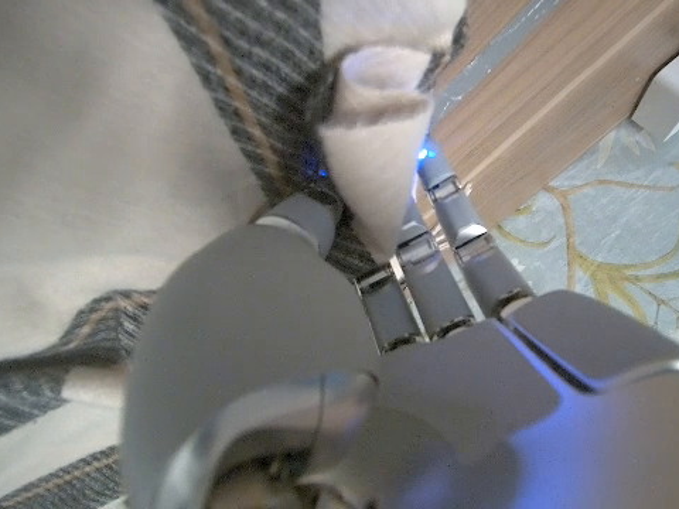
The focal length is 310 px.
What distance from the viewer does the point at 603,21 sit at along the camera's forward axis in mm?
193

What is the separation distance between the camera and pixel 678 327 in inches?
11.29

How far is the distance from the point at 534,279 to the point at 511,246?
4.6 cm

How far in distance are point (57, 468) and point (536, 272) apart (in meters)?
0.486

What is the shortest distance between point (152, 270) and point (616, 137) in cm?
48.1

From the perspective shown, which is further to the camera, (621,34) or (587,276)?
(587,276)

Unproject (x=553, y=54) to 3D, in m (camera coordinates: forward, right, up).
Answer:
(0.194, 0.140, 0.120)

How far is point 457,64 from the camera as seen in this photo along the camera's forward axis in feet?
0.536

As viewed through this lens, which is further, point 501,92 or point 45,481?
point 45,481

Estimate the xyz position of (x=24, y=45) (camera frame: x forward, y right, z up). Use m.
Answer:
(0.091, -0.079, 0.049)

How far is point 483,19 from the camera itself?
149 millimetres

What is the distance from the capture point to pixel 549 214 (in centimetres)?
37.1

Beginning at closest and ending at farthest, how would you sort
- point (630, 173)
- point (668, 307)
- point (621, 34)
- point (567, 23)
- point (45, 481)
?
point (567, 23), point (621, 34), point (45, 481), point (668, 307), point (630, 173)

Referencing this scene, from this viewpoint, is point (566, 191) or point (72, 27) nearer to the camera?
point (72, 27)

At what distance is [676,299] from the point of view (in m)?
0.291

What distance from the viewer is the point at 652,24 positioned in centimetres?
22.2

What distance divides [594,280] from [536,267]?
0.061 meters

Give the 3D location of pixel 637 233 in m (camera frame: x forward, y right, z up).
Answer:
(0.319, 0.333, 0.021)

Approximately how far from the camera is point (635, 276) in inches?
12.31

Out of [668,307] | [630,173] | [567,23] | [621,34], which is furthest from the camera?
[630,173]

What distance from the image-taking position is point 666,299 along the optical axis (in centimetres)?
29.5

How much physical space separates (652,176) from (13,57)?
495 millimetres

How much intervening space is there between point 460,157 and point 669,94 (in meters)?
0.250
